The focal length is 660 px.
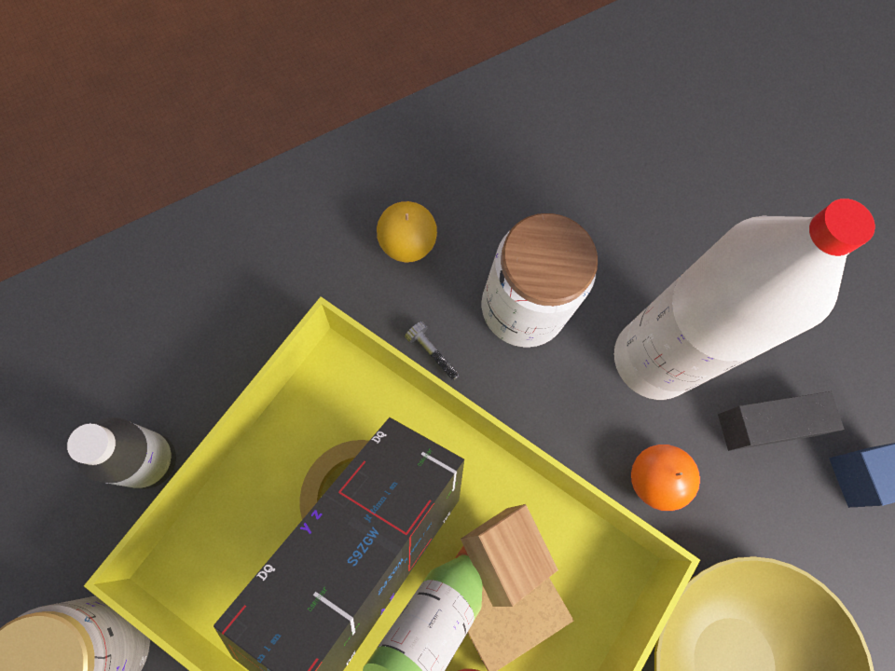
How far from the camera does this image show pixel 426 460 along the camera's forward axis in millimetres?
531

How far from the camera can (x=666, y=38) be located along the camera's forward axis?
803 mm

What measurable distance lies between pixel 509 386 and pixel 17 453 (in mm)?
471

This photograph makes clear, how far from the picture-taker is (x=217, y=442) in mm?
576

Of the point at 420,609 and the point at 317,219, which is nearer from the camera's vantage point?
the point at 420,609

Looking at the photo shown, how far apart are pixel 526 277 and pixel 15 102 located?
1.397 m

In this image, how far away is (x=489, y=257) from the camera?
704mm

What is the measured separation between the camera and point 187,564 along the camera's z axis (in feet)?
1.950

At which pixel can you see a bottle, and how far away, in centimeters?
(741, 298), 44.5 centimeters

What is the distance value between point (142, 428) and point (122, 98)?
3.769 ft

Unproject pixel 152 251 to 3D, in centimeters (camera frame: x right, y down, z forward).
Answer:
(-30.6, -8.7, 68.2)

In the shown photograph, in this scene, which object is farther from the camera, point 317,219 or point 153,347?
point 317,219

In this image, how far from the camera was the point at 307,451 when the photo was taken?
2.067 ft

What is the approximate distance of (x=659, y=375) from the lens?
604mm

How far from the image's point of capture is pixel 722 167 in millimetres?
755

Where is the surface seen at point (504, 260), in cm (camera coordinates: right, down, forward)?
(4.9, -6.4, 55.9)

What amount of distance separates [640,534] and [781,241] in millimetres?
294
